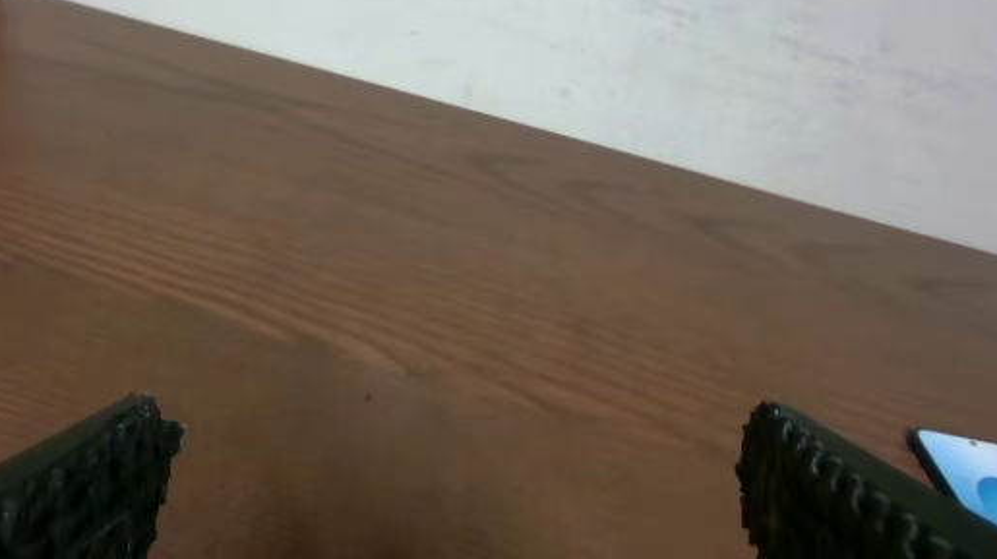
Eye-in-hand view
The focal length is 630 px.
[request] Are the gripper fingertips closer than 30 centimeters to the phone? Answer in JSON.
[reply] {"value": false}
